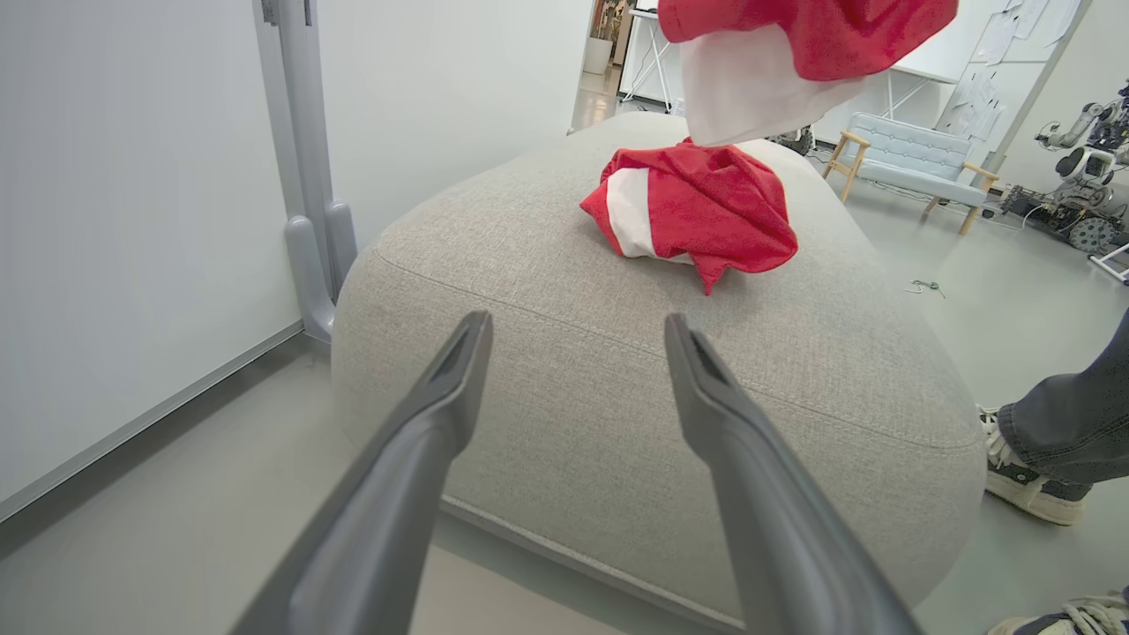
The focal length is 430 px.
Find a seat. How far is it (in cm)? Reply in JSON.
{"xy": [572, 397], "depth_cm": 30.9}
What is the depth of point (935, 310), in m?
1.400
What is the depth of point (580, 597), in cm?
45.5
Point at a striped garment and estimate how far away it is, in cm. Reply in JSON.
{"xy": [705, 208], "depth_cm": 32.2}
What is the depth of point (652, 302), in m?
0.327
